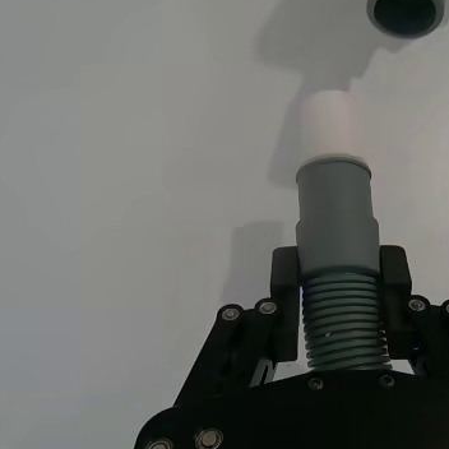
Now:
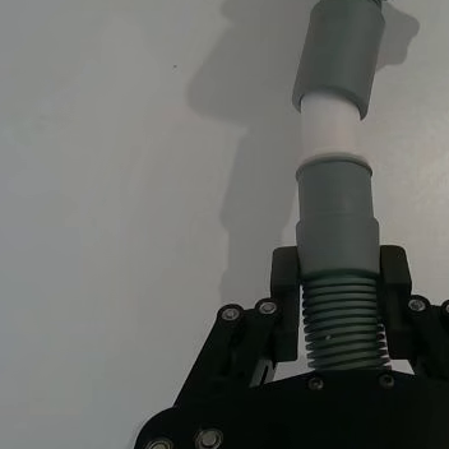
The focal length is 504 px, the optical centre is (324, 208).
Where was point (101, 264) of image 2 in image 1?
[136, 220]
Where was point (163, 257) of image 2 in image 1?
[190, 215]
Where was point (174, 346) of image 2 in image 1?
[197, 292]
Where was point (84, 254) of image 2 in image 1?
[122, 211]
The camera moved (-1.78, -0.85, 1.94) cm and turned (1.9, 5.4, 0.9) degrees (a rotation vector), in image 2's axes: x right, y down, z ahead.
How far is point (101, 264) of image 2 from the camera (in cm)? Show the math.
Same point in image 1: (136, 220)
Lens distortion: small
With the camera's turn undone = (136, 220) rotated by (-1.9, -5.4, -0.9) degrees = (80, 241)
Parallax in y = 241 − 264 = -23 px
Pixels from centre = 241 − 208 = 33 px
Depth = (focal length × move down − pixels from centre × move ahead) / parallax = (504 × (-0.85) − 33 × 1.94) / (-23) = (-428.4 − 64.02) / (-23) = -492.42 / (-23) = 21.4 cm
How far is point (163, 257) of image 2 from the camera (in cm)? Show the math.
Same point in image 1: (190, 215)
Lens distortion: small
With the camera's turn undone = (190, 215) rotated by (-1.9, -5.4, -0.9) degrees = (138, 235)
Parallax in x = 138 − 163 = -25 px
Pixels from centre = 138 − 324 = -186 px
Depth = (focal length × move right − pixels from centre × move ahead) / parallax = (504 × (-1.78) − (-186) × 1.94) / (-25) = (-897.12 − (-360.84)) / (-25) = -536.28 / (-25) = 21.5 cm
